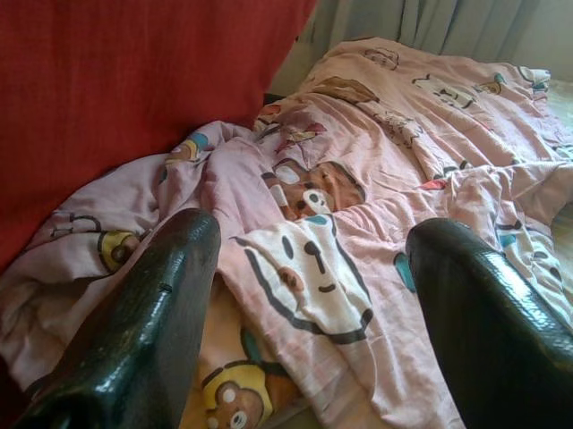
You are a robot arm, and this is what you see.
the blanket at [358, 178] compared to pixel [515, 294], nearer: pixel [515, 294]
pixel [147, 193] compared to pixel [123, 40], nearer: pixel [123, 40]
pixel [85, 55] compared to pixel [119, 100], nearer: pixel [85, 55]
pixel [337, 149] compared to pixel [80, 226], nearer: pixel [80, 226]
